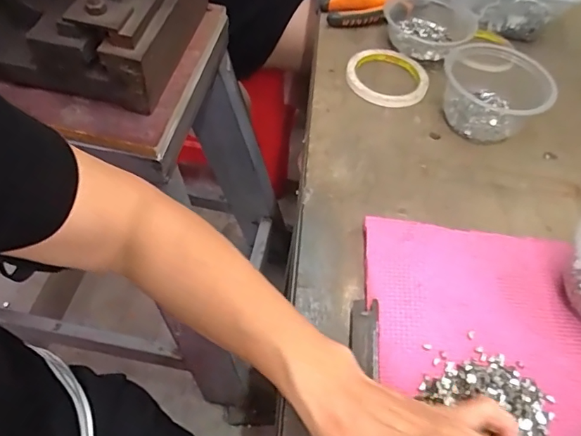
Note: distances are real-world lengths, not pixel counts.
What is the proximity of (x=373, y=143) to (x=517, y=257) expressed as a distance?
0.587 feet

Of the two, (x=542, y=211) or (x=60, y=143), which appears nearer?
(x=60, y=143)

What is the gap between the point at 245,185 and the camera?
962 millimetres

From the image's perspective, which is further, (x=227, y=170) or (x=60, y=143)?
(x=227, y=170)

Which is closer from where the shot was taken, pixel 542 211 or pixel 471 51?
pixel 542 211

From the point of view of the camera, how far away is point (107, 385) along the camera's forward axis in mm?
493

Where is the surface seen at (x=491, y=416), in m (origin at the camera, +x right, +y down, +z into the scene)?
(0.124, 0.122, 0.292)

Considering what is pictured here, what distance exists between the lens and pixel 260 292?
0.331 m

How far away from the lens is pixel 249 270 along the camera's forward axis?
345 mm

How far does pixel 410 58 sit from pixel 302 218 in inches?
11.03

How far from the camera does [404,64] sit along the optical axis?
1.925 feet

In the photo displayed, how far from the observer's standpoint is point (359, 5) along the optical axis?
2.060ft

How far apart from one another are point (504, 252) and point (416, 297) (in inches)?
3.97

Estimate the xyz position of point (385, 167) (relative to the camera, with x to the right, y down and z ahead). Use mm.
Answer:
(98, -53, 489)

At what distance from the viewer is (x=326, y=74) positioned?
56.9 cm

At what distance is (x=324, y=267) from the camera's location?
409 millimetres

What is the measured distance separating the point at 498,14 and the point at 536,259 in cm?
38.9

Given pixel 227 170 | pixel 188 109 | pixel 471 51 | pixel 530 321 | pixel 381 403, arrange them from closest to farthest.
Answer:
pixel 381 403 < pixel 530 321 < pixel 471 51 < pixel 188 109 < pixel 227 170

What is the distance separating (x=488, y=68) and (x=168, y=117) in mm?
390

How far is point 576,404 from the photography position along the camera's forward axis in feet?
1.150

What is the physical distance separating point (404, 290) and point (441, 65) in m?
0.328

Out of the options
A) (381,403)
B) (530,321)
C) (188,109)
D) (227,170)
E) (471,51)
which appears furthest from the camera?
(227,170)

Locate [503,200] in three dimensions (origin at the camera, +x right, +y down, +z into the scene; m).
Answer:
(0.213, -0.017, 0.474)
